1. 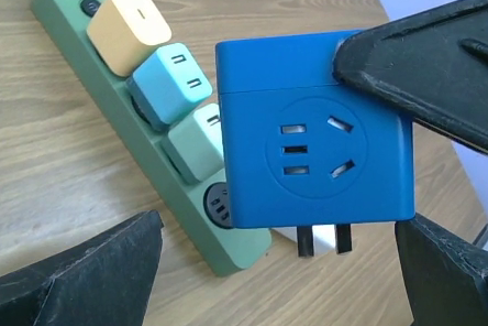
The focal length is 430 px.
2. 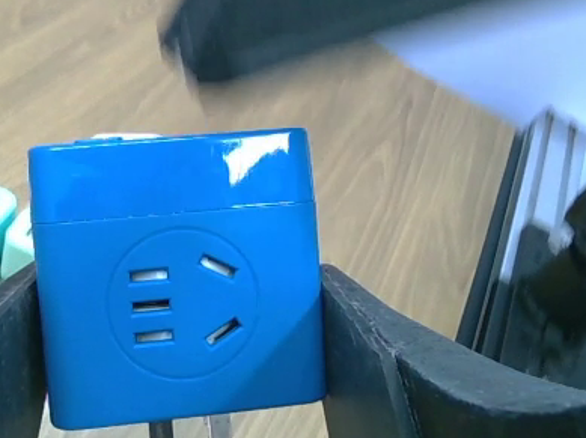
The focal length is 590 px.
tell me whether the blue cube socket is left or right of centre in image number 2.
Left.
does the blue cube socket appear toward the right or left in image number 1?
Right.
